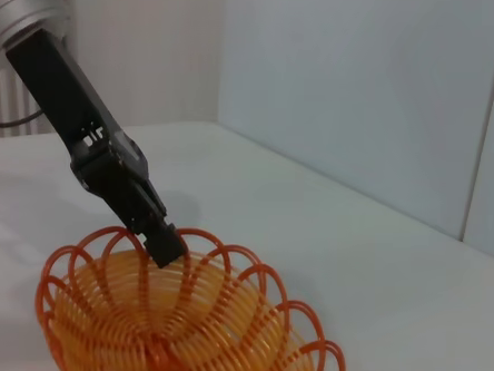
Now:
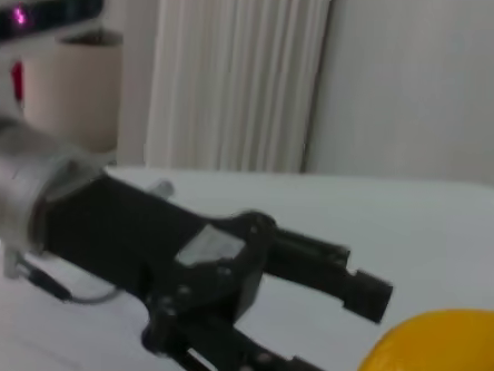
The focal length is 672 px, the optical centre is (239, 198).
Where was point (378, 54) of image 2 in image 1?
[117, 42]
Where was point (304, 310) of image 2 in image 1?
[57, 205]
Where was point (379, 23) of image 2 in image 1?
[112, 14]
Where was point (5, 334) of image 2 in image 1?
out of view
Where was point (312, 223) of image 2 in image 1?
[60, 155]
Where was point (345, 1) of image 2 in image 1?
[78, 0]
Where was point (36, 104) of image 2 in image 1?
out of view
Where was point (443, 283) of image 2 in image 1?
[171, 174]
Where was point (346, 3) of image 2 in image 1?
[80, 2]
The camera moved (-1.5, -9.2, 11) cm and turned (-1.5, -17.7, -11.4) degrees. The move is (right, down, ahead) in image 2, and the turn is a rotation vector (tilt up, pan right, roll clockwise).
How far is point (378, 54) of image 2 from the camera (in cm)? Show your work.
Match in image 1: (117, 42)
Lens distortion: small
Without the rotation = (117, 42) rotated by (1.5, 17.7, 11.4) degrees = (360, 23)
Shift in y = 23 - 54 = -31 px
Pixels from centre = 23 - 198 = -175 px
Depth = (focal length · move down - pixels from centre · move ahead) / shift = (672 · (-9.2) - (-175) · 11) / (-31) = (-6182.4 - (-1925)) / (-31) = -4257.4 / (-31) = 137.3 cm
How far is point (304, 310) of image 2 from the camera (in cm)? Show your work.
Match in image 1: (57, 205)
Lens distortion: small
Without the rotation = (57, 205) rotated by (1.5, 17.7, 11.4) degrees = (271, 173)
Shift in y = 173 - 310 = -137 px
Pixels from centre = 173 - 198 = -25 px
Depth = (focal length · move down - pixels from centre · move ahead) / shift = (672 · (-9.2) - (-25) · 11) / (-137) = (-6182.4 - (-275)) / (-137) = -5907.4 / (-137) = 43.1 cm
